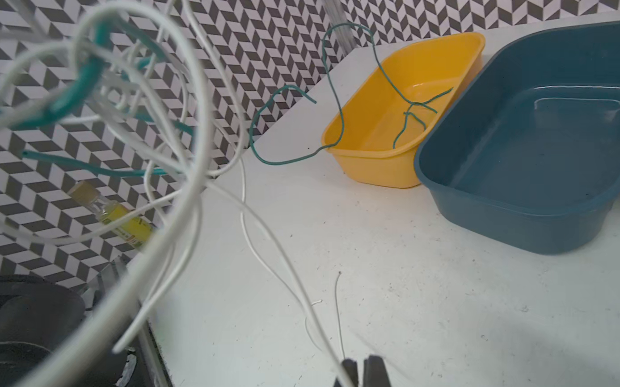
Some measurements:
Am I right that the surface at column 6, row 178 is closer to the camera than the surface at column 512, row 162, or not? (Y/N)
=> N
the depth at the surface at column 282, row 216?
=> 49.3 centimeters
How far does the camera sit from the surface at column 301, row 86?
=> 82.7 centimeters
